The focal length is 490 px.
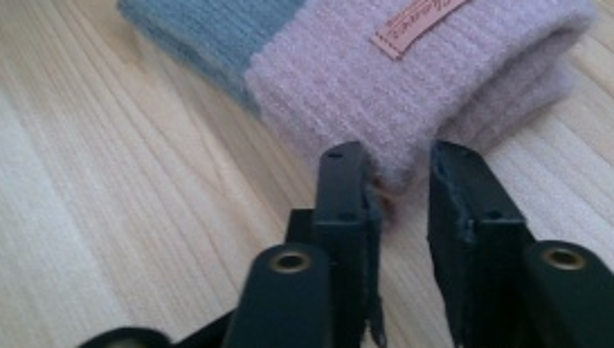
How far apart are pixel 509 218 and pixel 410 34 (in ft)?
0.187

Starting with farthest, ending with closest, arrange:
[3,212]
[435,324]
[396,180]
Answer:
[3,212], [435,324], [396,180]

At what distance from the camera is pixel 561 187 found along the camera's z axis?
0.137 m

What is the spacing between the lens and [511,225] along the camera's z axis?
6.9cm

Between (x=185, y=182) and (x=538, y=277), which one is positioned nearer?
(x=538, y=277)

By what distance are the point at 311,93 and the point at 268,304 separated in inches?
2.61

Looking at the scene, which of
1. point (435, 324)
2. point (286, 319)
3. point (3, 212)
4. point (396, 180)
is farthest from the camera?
point (3, 212)

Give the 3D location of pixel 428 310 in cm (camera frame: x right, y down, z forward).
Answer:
(3.2, 3.6, 12.9)

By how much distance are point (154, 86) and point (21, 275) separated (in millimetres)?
65

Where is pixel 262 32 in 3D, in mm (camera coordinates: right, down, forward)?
(-13, -41, 141)

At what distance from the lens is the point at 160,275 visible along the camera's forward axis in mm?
138

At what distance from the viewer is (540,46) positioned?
0.383 feet

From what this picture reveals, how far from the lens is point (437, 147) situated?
0.091m

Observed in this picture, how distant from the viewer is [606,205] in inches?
5.30

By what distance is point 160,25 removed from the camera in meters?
0.152

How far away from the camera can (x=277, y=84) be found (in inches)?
4.77

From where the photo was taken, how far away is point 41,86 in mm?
162

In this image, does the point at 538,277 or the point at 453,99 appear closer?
the point at 538,277

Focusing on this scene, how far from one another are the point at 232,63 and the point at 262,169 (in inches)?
1.24

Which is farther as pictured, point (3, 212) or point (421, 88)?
point (3, 212)

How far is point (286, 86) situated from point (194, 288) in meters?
0.060

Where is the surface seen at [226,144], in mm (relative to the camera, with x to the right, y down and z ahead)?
(-24, -9, 150)

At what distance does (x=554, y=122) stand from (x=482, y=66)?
56 mm
